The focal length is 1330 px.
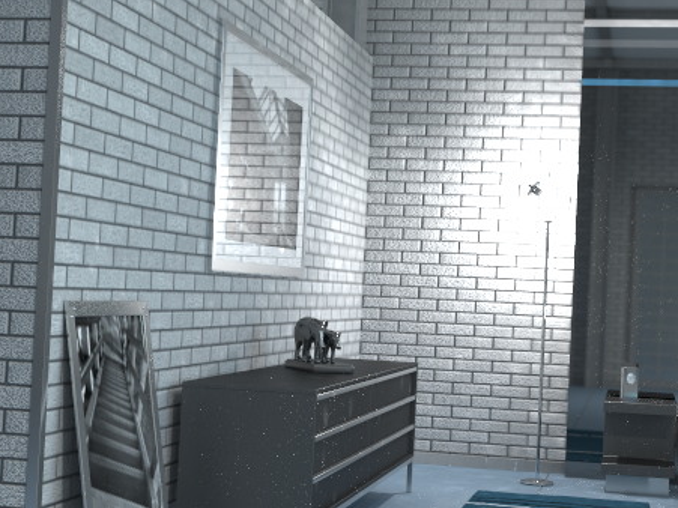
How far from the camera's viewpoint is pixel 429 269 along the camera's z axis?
821 cm

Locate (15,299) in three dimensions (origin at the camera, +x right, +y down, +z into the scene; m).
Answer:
(-0.95, 0.13, 3.93)

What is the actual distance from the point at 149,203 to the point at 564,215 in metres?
3.44

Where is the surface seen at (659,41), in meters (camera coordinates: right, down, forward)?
(1.88, -1.25, 7.80)

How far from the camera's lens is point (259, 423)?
4863mm

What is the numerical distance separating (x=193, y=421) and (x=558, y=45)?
13.5 ft

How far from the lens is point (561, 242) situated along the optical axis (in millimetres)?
8036

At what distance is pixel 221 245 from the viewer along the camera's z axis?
545 centimetres

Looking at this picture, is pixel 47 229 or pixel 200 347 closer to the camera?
pixel 47 229

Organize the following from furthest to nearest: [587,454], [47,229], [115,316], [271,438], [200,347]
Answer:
[587,454] → [200,347] → [271,438] → [115,316] → [47,229]

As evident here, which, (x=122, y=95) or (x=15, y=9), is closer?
(x=15, y=9)

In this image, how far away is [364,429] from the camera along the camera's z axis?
5.81 metres

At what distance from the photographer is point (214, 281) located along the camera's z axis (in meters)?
5.42

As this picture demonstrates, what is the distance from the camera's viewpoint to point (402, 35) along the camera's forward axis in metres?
8.30

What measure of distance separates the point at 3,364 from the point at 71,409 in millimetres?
288

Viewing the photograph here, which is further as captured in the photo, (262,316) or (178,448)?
(262,316)

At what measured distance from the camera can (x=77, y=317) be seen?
4.10 m

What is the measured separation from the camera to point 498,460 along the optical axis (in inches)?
318

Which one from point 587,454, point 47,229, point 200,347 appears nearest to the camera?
point 47,229

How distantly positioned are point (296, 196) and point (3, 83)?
9.00 ft

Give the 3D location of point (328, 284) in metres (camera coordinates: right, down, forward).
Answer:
(-0.06, 0.17, 7.39)

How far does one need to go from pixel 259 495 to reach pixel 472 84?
4.01 m

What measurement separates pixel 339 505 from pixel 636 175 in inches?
134
